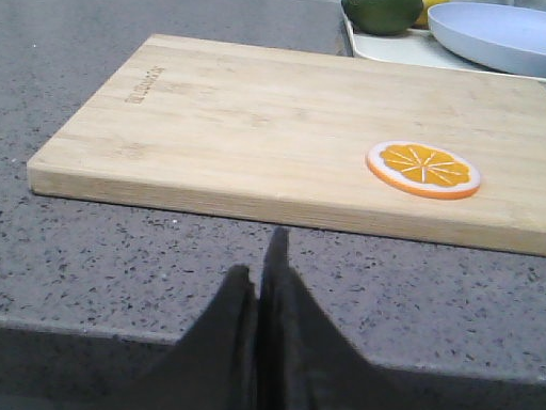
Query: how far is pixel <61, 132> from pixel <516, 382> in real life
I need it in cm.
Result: Close to 23.5 cm.
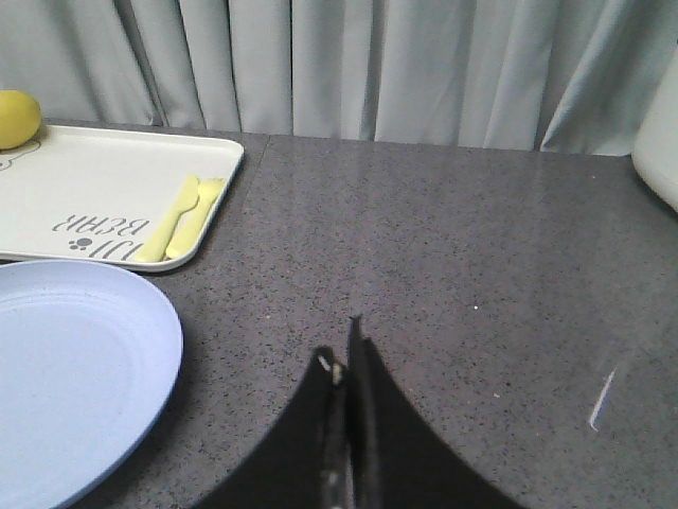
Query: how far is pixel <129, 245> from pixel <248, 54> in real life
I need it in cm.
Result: Close to 30.7 cm.
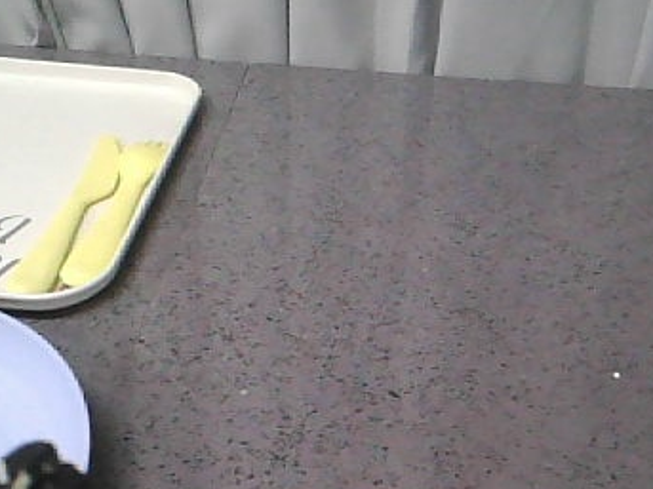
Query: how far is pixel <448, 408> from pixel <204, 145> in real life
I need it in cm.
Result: Close to 27.4 cm.
